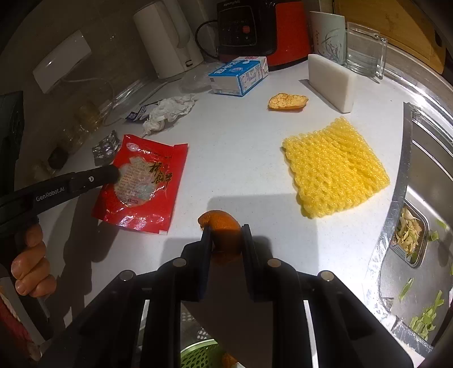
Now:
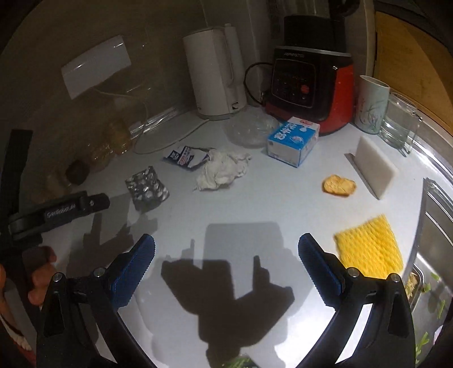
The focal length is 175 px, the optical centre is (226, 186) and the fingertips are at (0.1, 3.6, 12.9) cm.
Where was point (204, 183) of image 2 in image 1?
[148, 126]
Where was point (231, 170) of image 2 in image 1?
[170, 108]
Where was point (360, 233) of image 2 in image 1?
[314, 139]
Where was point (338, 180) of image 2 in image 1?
[286, 98]
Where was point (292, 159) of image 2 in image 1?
[235, 89]
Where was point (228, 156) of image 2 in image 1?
[171, 99]
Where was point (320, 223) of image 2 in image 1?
[264, 137]
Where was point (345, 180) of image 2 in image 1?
[294, 96]
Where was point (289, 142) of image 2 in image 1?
[228, 73]
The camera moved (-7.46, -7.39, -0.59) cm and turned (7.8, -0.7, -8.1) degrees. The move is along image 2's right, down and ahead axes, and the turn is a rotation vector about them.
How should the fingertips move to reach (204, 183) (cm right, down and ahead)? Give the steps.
Match in image 1: (148, 126)
Lens distortion: too large to triangulate
Depth ≈ 27.0 cm
Right of the camera = (x - centre x) * depth / focal length = (204 - 226) * 27.0 / 175 = -3.4 cm
Down from the camera = (y - centre y) * depth / focal length = (183 - 186) * 27.0 / 175 = -0.5 cm
Offset = (right, down, depth) - fingertips = (-3.4, -0.5, 27.0) - (0.1, 3.6, 12.9) = (-3.5, -4.1, 14.1) cm
Between the fingers? no
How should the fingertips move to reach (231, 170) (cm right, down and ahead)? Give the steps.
Match in image 1: (170, 108)
Lens distortion: too large to triangulate
Depth ≈ 27.7 cm
Right of the camera ≈ 0.9 cm
Down from the camera ≈ -2.4 cm
Offset = (right, down, depth) - fingertips = (0.9, -2.4, 27.7) - (0.1, 3.6, 12.9) = (0.8, -6.0, 14.8) cm
Between the fingers? no
